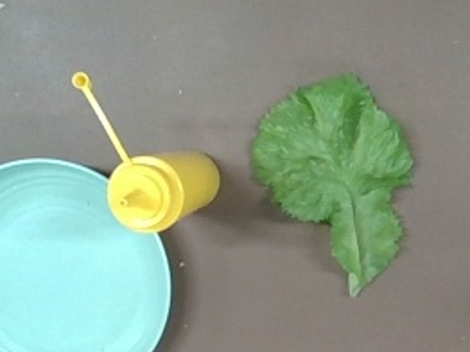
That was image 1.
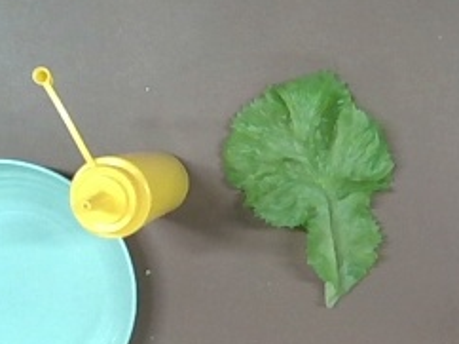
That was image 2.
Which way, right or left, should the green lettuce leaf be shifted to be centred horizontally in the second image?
left
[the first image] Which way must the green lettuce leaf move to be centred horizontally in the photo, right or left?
left
